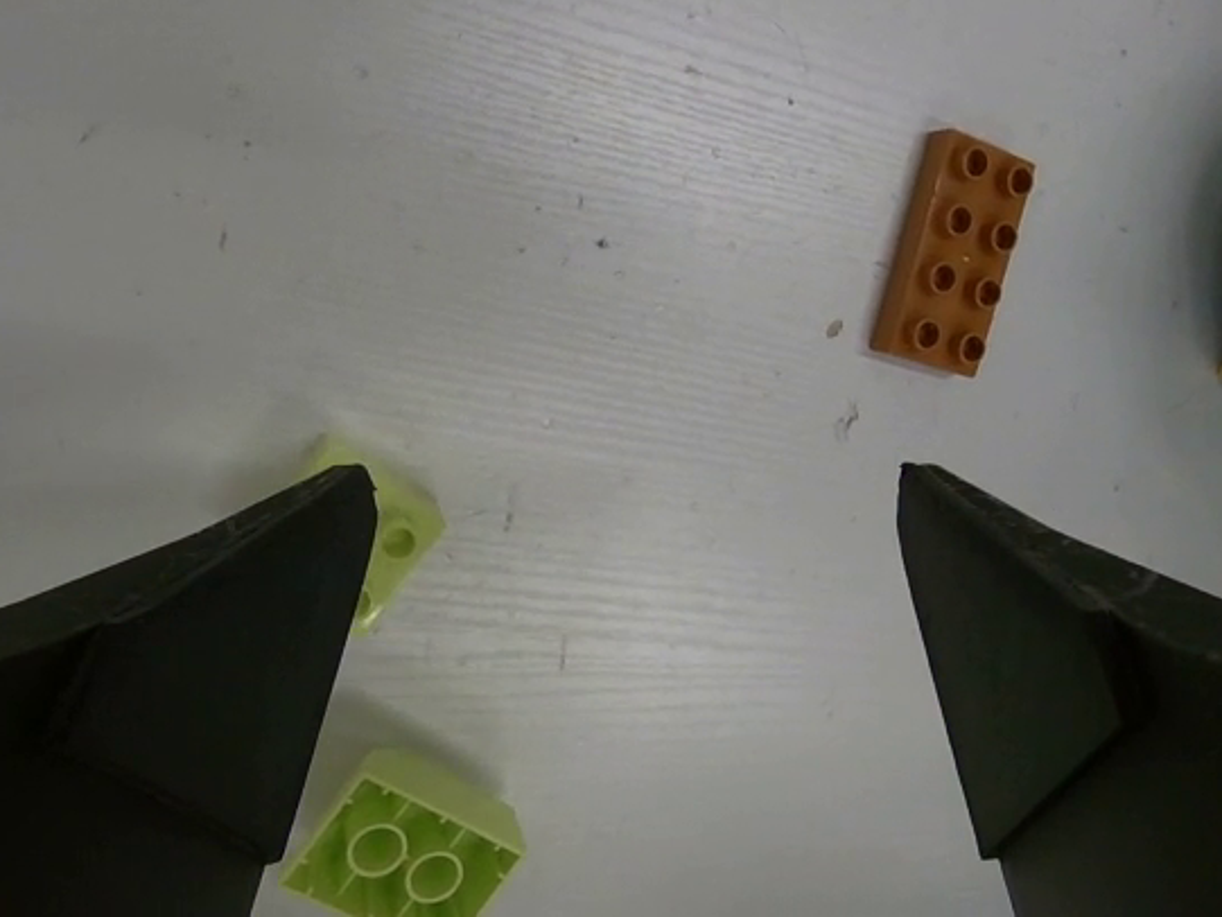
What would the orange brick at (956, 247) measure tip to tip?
Roughly 2.5 in.
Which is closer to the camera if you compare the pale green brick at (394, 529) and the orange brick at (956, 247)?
The pale green brick.
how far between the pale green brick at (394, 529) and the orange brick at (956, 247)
Roughly 6.5 in.
